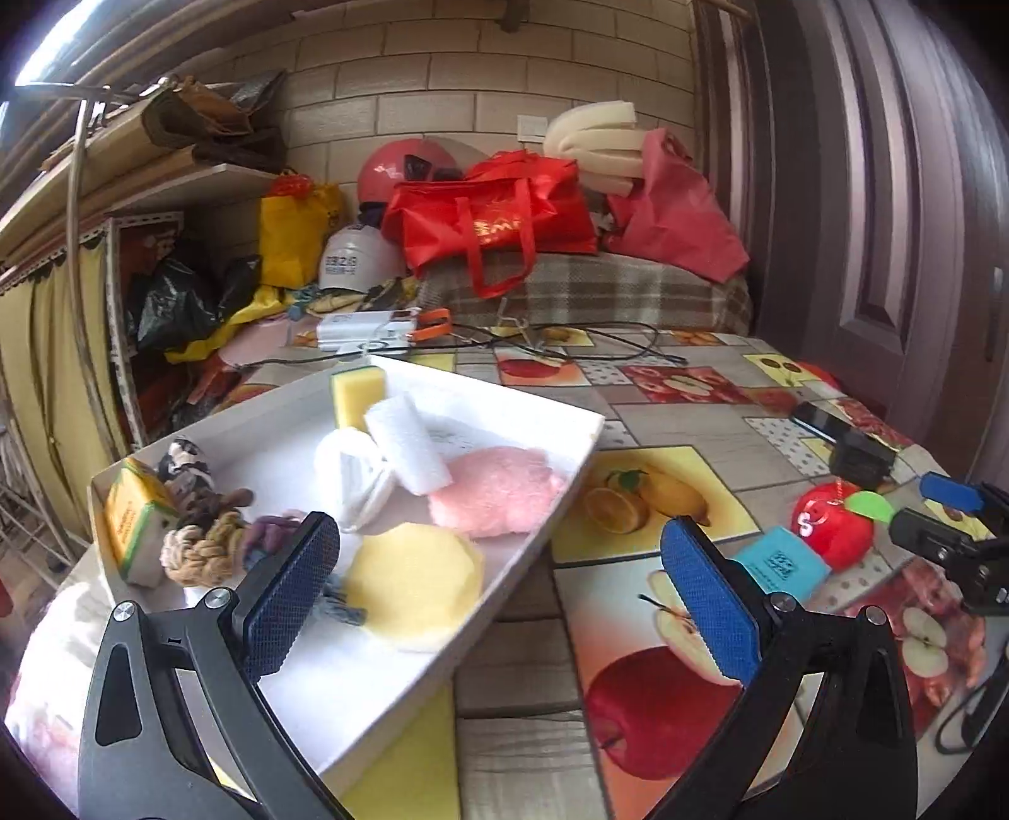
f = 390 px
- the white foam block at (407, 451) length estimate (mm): 54
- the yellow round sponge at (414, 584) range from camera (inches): 6.0
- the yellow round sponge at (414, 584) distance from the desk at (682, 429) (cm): 30.4
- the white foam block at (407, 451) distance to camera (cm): 18.7
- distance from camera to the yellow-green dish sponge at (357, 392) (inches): 10.9
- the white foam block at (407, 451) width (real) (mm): 25
